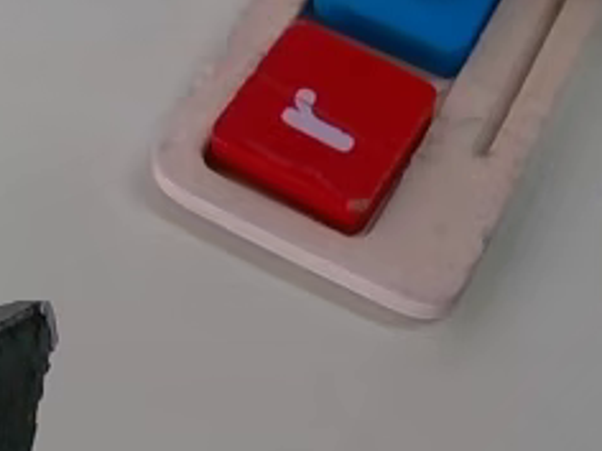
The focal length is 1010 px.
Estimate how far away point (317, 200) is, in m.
0.17
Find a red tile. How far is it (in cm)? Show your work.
Location: (327, 118)
Edges: (246, 84), (403, 165)
Apparent size = sqrt((403 - 246)**2 + (165 - 84)**2) = 177 px
Actual size ~ 3.1 cm
Depth = focal length * actual size / apparent size = 1010 * 3.1 / 177 = 17.7 cm
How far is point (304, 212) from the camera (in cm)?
17.2
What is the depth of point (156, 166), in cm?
17.4
